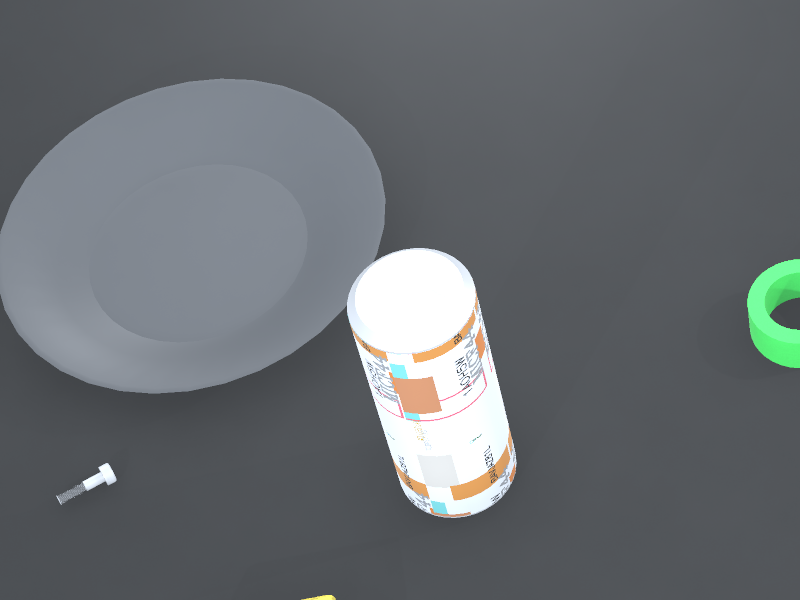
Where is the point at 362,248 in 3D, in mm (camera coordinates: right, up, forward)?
(-18, 24, 1167)

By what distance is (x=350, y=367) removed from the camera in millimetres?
1150

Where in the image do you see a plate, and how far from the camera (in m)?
[190,235], 1.209 m

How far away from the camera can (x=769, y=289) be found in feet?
3.654

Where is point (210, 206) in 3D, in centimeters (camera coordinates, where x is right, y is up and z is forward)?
(-9.4, 4.6, 121.8)

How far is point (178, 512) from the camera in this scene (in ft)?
3.666

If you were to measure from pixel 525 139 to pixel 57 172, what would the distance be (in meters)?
0.234

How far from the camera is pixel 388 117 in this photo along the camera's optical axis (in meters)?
1.239

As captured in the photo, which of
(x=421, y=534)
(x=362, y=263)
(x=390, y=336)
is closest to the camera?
(x=390, y=336)

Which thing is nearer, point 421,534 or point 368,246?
point 421,534

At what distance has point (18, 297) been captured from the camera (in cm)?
118.4

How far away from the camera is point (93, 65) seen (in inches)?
51.03

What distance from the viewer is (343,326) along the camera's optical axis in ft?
3.822

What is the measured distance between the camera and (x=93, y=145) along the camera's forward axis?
1.238 m

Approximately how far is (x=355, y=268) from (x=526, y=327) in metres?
0.085

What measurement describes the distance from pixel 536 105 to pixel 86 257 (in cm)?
23.5

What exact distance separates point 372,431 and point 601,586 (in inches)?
5.35

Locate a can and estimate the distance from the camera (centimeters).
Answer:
[433,380], 100.3 centimeters
